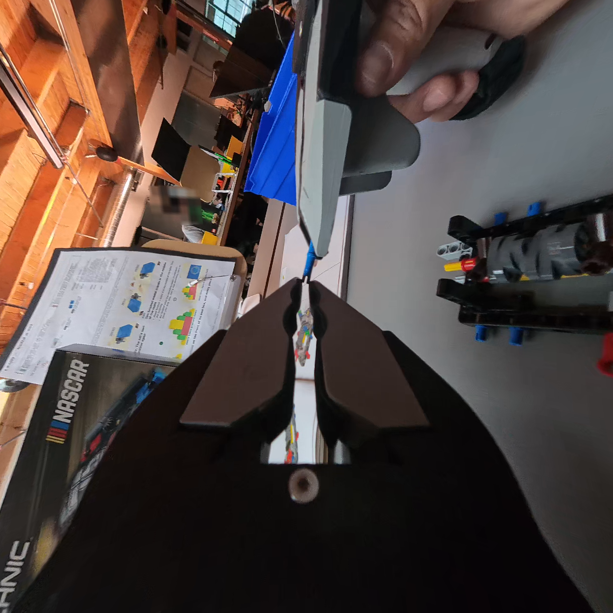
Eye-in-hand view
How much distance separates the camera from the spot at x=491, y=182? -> Maybe 15.8 centimetres.
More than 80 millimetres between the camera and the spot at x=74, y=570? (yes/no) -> No.
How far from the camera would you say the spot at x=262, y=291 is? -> The spot at x=262, y=291 sits about 56.5 centimetres away.
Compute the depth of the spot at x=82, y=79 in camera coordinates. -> Looks like 425.7 centimetres.
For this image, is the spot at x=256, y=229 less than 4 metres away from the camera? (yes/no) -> Yes.
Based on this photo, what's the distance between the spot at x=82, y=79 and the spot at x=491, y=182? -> Approximately 670.3 centimetres.
